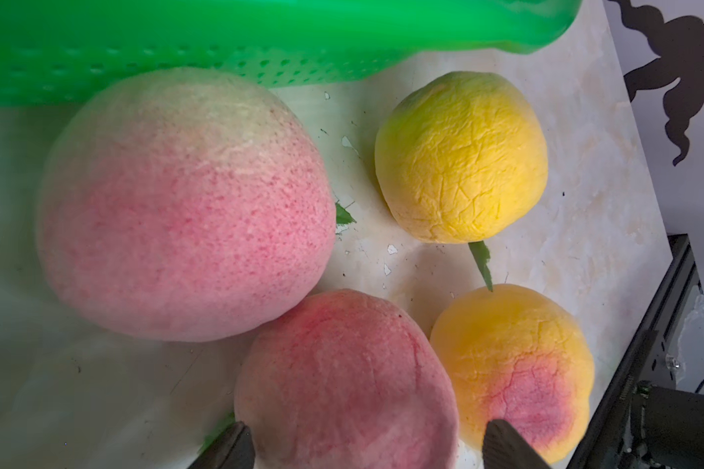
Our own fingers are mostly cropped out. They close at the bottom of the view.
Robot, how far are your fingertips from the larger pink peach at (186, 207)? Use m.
0.07 meters.
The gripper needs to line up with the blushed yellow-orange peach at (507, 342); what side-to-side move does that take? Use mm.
Right: 60 millimeters.
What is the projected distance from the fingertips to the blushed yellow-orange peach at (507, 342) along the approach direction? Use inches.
2 inches.
